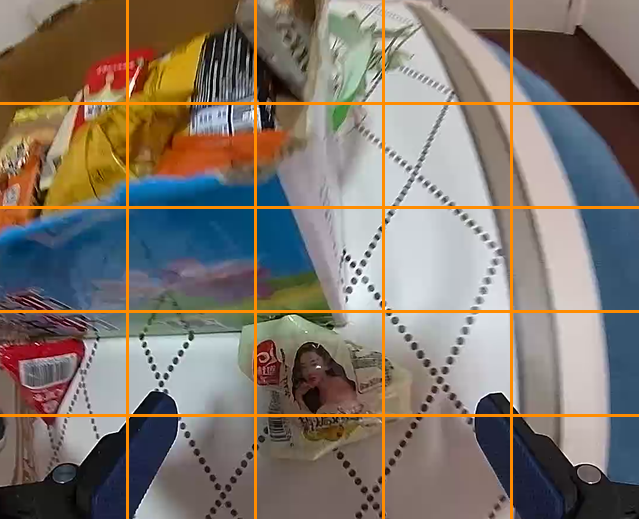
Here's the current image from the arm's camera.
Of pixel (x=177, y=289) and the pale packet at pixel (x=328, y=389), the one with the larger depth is the pale packet at pixel (x=328, y=389).
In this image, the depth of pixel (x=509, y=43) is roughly 1.380 meters.
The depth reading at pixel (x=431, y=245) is 0.163 meters.
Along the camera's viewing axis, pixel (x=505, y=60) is 0.221 meters out.
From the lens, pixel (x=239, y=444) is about 0.147 meters away.
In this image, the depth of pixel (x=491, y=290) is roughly 0.148 meters.
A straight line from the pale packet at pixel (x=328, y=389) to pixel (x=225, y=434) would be 0.057 meters long.
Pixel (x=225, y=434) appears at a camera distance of 0.150 meters.
